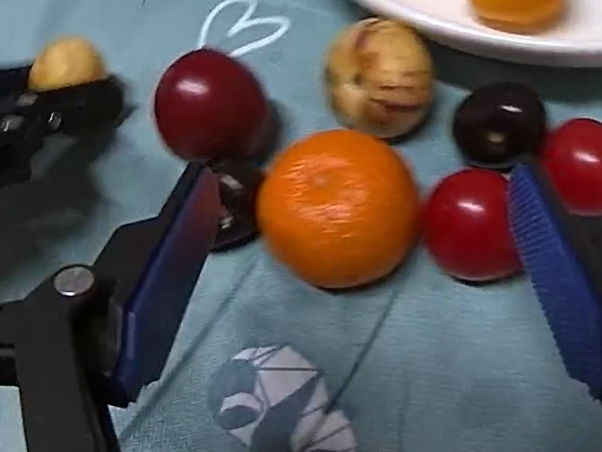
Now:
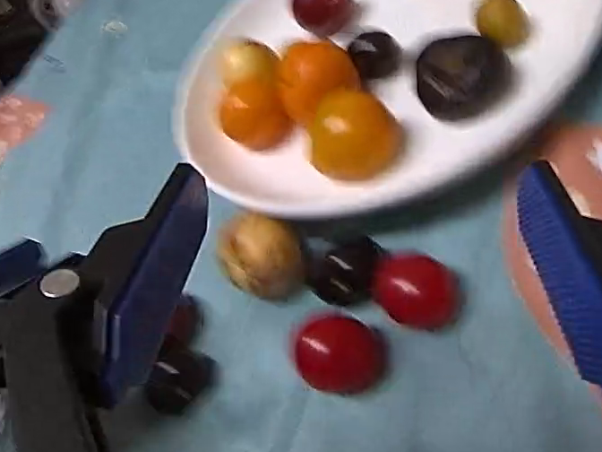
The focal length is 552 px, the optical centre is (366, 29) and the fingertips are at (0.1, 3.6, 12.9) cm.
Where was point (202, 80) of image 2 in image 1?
out of view
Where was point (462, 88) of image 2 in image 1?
out of view
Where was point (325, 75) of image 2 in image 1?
out of view
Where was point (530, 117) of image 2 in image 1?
out of view
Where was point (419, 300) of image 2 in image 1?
[598, 173]
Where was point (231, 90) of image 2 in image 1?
out of view
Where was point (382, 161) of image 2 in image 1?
[550, 16]
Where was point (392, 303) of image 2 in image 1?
[565, 169]
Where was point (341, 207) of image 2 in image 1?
[504, 48]
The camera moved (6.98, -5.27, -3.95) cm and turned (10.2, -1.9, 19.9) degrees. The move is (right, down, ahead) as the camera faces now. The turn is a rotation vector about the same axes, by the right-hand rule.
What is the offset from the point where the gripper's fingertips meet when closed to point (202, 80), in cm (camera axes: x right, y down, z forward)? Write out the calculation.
Match in image 1: out of view, so can't triangulate
Estimated depth: about 33.8 cm
Right of the camera: about -10.3 cm
Down from the camera: about 3.2 cm
From the fingertips = (right, down, depth) - fingertips = (-10.3, 3.2, 33.8) - (0.1, 3.6, 12.9) = (-10.4, -0.4, 20.9) cm
Between the fingers? no
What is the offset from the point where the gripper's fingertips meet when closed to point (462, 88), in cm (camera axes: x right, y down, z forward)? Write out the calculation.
Match in image 1: out of view, so can't triangulate
Estimated depth: about 23.8 cm
Right of the camera = (x - centre x) * depth / focal length = (462 - 366) * 23.8 / 552 = 4.1 cm
Down from the camera = (y - centre y) * depth / focal length = (88 - 29) * 23.8 / 552 = 2.5 cm
From the fingertips = (right, down, depth) - fingertips = (4.1, 2.5, 23.8) - (0.1, 3.6, 12.9) = (4.0, -1.1, 10.9) cm
Between the fingers? no
